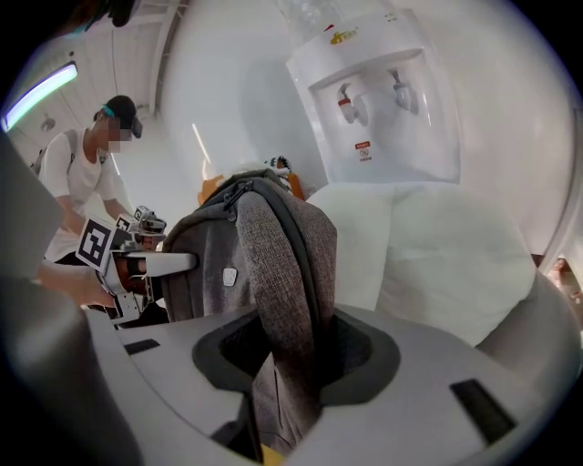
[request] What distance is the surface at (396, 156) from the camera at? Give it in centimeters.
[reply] Looks like 21.8 cm.
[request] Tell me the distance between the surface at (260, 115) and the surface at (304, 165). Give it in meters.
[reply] Looks like 0.403 m.
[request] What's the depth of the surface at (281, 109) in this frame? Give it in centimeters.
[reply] Maybe 54.4 cm.
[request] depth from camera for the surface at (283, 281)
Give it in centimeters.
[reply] I'd estimate 7.1 cm.
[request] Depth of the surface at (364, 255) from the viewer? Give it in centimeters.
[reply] I'd say 19.5 cm.
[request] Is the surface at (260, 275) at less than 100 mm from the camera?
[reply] yes
